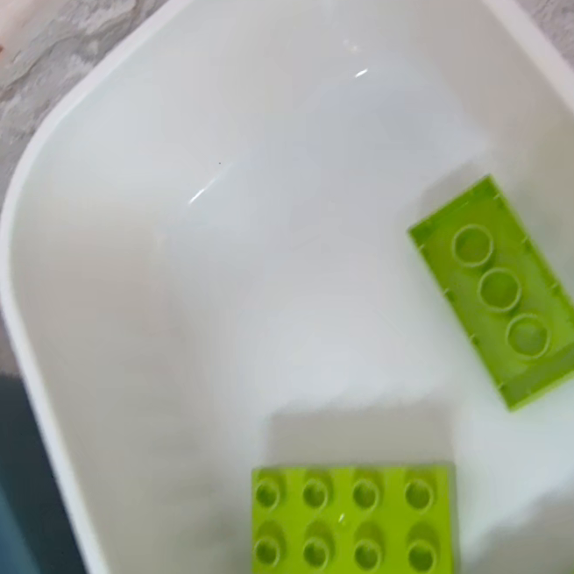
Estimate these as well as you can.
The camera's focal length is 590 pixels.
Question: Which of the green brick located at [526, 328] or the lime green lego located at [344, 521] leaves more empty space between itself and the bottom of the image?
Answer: The green brick

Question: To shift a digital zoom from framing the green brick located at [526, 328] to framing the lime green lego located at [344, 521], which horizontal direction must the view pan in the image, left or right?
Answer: Left

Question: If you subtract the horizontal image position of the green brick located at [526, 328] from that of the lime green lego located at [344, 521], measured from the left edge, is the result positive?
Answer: No

